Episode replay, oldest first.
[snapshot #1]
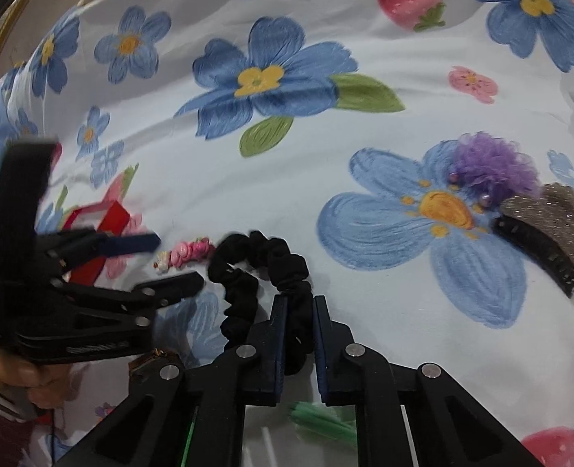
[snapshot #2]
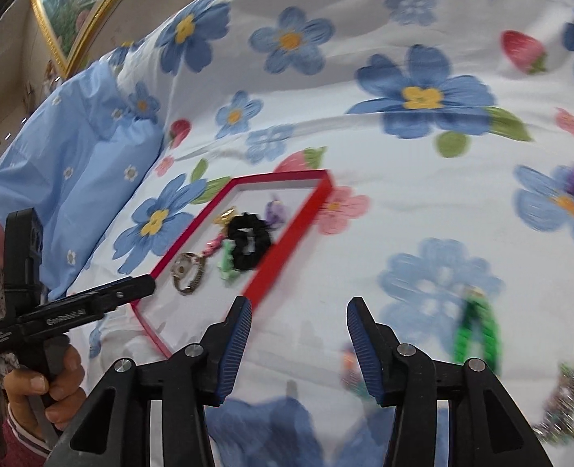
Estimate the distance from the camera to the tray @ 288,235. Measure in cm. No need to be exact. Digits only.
27

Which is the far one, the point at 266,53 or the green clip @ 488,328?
point at 266,53

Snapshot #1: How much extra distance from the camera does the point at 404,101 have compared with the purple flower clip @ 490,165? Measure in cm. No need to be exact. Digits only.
11

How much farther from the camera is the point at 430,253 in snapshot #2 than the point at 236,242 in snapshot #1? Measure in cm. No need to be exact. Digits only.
6

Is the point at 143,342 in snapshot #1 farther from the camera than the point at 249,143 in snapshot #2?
No

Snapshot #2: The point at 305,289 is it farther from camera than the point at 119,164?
No

